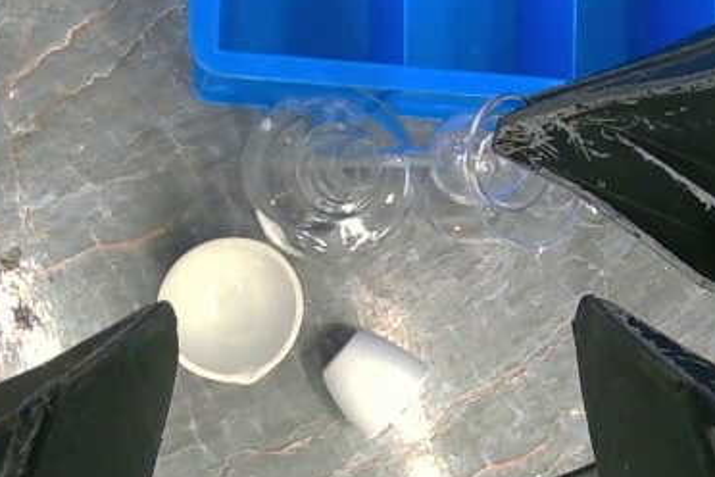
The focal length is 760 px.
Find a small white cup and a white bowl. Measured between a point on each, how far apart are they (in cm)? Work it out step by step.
Small white cup: at (375, 377), depth ≈ 34.4 cm
White bowl: at (233, 291), depth ≈ 34.5 cm
Gap in the image plane ≈ 7.6 cm
Depth gap = 34.5 − 34.4 = 0.1 cm
Distance = √(gap in the image plane² + depth gap²) = √(7.6² + 0.1²) = 7.6 cm
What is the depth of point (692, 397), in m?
0.095
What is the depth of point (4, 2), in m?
0.335
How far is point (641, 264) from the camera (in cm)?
43.0
